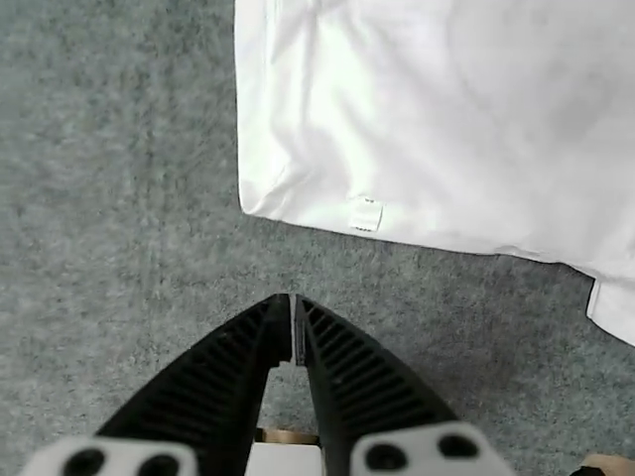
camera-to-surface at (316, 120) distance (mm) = 221
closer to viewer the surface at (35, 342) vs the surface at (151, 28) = surface at (151, 28)
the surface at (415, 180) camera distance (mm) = 231
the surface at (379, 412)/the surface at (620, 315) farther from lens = surface at (620, 315)
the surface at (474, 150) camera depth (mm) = 227
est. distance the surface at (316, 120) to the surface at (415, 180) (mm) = 59
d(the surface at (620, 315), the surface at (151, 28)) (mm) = 292
